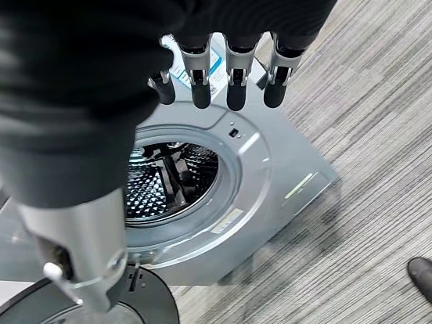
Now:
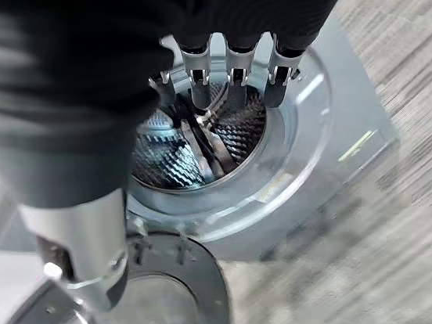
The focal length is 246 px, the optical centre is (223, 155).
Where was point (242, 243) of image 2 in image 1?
[199, 268]
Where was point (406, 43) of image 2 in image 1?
[353, 92]
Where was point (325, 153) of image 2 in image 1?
[271, 191]
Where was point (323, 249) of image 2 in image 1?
[273, 276]
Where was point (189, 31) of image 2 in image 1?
on the gripper
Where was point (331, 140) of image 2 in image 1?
[274, 181]
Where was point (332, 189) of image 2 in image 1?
[283, 221]
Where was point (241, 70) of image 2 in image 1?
on the gripper
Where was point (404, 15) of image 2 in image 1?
[353, 66]
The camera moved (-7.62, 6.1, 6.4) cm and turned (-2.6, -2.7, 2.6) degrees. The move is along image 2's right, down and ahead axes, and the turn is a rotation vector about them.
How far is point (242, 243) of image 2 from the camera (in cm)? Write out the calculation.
In image 1: (199, 268)
Lens distortion: small
Corrected for the turn = (199, 268) rotated by (2.6, 2.7, -2.6) degrees = (216, 255)
Disparity in x = 216 - 242 = -26 px
Pixels from centre = 216 - 223 = -7 px
Depth = (focal length * move right - pixels from centre * move ahead) / disparity = (246 * (-7.62) - (-7) * 6.4) / (-26) = (-1874.52 - (-44.8)) / (-26) = -1829.72 / (-26) = 70.4 cm
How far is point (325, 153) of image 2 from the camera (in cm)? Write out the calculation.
In image 1: (271, 191)
Lens distortion: small
Corrected for the turn = (271, 191) rotated by (2.6, 2.7, -2.6) degrees = (284, 178)
Disparity in x = 284 - 325 = -41 px
Pixels from centre = 284 - 223 = 61 px
Depth = (focal length * move right - pixels from centre * move ahead) / disparity = (246 * (-7.62) - 61 * 6.4) / (-41) = (-1874.52 - 390.4) / (-41) = -2264.92 / (-41) = 55.2 cm
